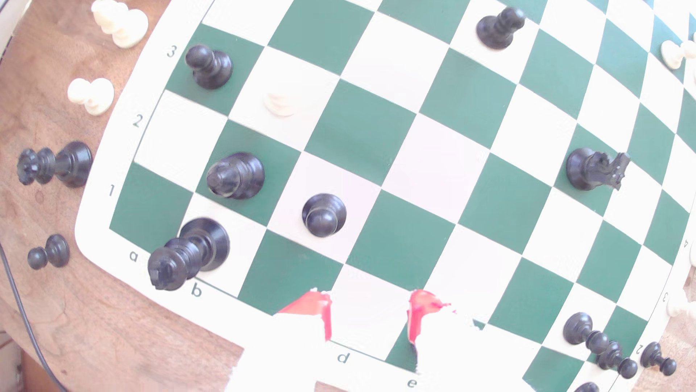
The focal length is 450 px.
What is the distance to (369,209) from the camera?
187mm

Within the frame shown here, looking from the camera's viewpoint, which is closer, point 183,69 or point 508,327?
point 183,69

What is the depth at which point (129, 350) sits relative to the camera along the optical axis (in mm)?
188

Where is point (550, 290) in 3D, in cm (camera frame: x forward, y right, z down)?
(19.8, 8.9, 4.2)

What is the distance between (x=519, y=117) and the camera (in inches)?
7.40

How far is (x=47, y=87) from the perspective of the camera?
0.171m

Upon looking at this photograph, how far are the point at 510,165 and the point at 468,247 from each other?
0.041 metres

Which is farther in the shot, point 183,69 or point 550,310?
point 550,310

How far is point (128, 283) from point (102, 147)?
0.217 feet

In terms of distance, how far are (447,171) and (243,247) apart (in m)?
0.093

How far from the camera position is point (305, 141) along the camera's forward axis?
0.601 ft

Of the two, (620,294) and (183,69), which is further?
(620,294)

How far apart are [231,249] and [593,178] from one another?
16.0 centimetres

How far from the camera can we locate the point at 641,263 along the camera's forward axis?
7.90 inches

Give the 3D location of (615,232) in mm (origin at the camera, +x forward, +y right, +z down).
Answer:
(197, 129, 14)

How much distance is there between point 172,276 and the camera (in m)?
0.133

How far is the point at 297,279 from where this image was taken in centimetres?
18.8

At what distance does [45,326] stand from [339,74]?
218 millimetres

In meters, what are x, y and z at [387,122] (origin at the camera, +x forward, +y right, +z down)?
(0.185, 0.009, -0.034)

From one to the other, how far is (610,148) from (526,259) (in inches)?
2.87

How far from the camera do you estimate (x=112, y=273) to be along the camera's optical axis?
0.182 metres
